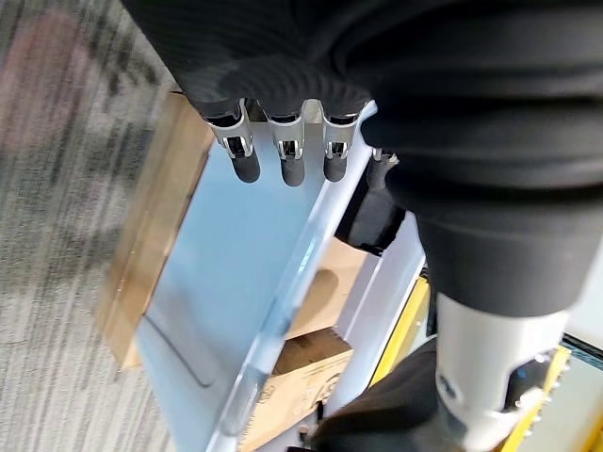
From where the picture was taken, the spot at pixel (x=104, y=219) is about 63 cm away.
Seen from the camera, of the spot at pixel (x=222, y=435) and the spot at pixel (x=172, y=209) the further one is the spot at pixel (x=172, y=209).
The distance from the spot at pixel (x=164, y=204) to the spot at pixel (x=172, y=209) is 4 cm.
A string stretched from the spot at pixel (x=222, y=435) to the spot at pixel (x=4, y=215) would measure 54 cm.
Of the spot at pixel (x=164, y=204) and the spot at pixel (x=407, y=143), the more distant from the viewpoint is the spot at pixel (x=164, y=204).
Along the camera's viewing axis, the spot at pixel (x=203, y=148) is 52 cm out.
